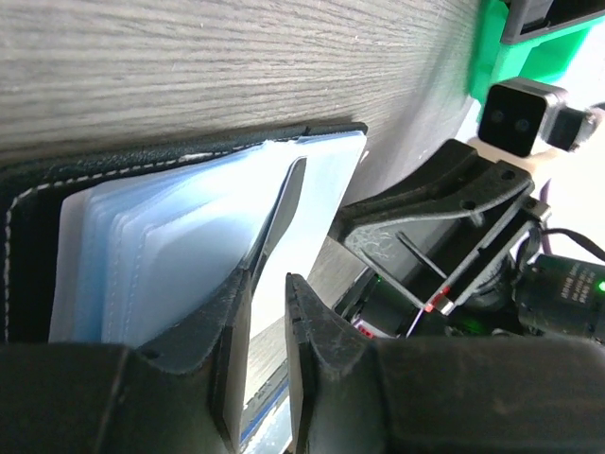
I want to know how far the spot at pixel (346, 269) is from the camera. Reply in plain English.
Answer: The depth of the spot at pixel (346, 269) is 0.384 meters.
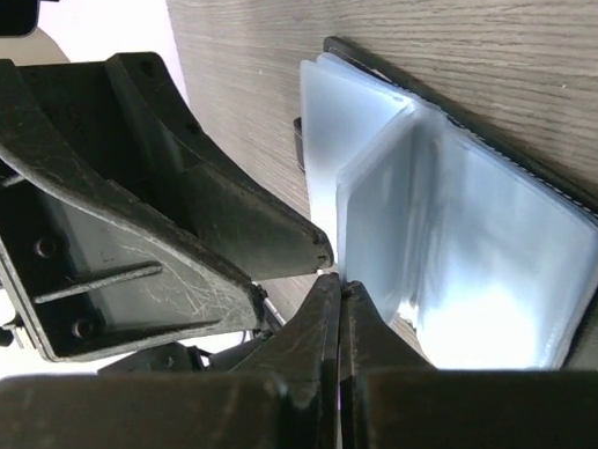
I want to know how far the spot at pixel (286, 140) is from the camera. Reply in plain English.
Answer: The depth of the spot at pixel (286, 140) is 0.305 meters.
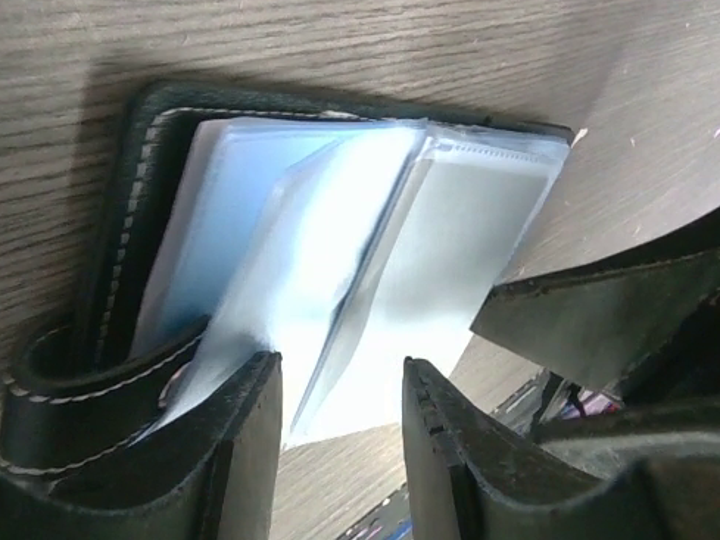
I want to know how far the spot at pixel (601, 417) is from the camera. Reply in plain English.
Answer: The depth of the spot at pixel (601, 417) is 0.151 meters.
